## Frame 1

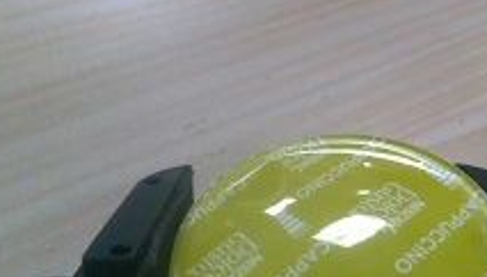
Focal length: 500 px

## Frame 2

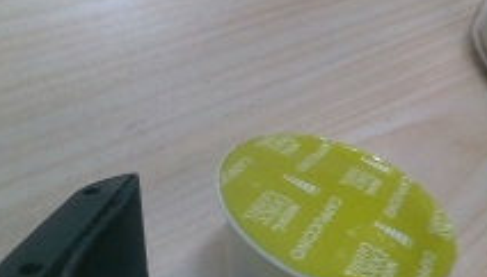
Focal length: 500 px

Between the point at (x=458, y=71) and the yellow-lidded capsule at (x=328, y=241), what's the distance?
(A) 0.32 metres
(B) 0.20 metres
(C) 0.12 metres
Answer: C
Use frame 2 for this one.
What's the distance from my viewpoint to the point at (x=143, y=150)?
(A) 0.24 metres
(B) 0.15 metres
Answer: B
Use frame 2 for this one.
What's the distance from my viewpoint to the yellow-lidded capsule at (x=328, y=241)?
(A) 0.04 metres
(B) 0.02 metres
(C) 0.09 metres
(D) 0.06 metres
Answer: C
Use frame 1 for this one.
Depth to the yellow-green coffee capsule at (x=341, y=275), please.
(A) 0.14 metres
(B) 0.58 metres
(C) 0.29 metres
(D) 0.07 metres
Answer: D
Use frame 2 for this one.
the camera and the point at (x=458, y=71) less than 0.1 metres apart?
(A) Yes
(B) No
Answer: B
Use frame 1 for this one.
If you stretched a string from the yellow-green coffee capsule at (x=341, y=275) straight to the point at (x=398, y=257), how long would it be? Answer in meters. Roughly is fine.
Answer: 0.01 metres
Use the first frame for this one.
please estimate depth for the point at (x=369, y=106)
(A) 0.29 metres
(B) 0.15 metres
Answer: B
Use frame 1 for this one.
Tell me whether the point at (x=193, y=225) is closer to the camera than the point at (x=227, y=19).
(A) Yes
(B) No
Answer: A
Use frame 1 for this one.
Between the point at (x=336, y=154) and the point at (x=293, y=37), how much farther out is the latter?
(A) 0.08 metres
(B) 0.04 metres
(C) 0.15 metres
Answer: A
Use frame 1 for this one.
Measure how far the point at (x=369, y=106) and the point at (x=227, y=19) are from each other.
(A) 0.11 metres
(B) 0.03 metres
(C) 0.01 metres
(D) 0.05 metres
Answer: D
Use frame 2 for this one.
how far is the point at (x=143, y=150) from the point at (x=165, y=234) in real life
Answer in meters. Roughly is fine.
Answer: 0.03 metres
